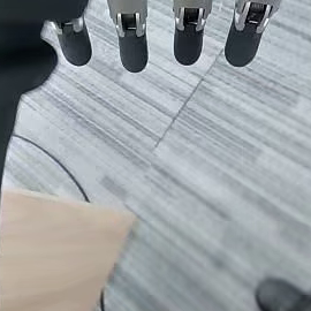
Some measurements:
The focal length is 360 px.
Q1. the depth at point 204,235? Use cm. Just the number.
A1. 66.8

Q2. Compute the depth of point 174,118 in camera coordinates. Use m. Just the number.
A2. 0.720

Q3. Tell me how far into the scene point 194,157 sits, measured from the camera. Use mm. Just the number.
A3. 697

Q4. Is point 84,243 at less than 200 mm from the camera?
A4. no

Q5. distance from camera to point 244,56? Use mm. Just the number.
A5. 183

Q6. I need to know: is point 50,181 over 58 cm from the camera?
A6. yes

